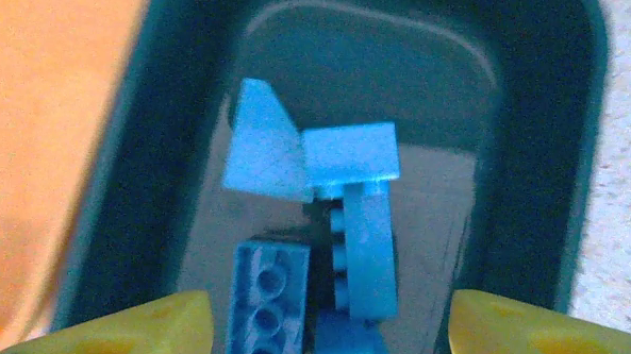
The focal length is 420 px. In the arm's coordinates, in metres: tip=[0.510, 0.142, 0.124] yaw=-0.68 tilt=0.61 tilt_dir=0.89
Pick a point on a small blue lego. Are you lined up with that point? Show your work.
Small blue lego: at (368, 293)
Spot straight below the gripper: (328, 268)
Offset right in the picture: about 0.016 m
Offset up in the picture: about -0.009 m
Picture right, in the arm's axes = (cos(yaw), sin(yaw)) = (cos(-0.68), sin(-0.68)) = (0.778, -0.629)
Picture up, in the arm's axes = (-sin(yaw), cos(yaw)) = (0.629, 0.778)
Move = offset right * picture right + offset up * picture up = 0.016 * (0.778, -0.629) + (-0.009) * (0.629, 0.778) = (0.007, -0.017) m
Target = tip + move = (0.510, 0.142) + (0.007, -0.017) = (0.517, 0.125) m
Length of the move = sqrt(0.007^2 + (-0.017)^2) = 0.018 m
Lined up (within 0.02 m)? 0.018 < 0.02, so yes
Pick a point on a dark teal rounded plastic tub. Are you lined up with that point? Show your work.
Dark teal rounded plastic tub: at (442, 20)
Spot straight below the gripper: (328, 268)
Offset right in the picture: about 0.057 m
Offset up in the picture: about 0.117 m
Picture right, in the arm's axes = (cos(yaw), sin(yaw)) = (cos(-0.68), sin(-0.68)) = (0.778, -0.629)
Picture up, in the arm's axes = (-sin(yaw), cos(yaw)) = (0.629, 0.778)
Move = offset right * picture right + offset up * picture up = 0.057 * (0.778, -0.629) + 0.117 * (0.629, 0.778) = (0.118, 0.055) m
Target = tip + move = (0.510, 0.142) + (0.118, 0.055) = (0.628, 0.197) m
Length of the move = sqrt(0.118^2 + 0.055^2) = 0.130 m
Lined up (within 0.02 m)? 0.130 >= 0.02, so no
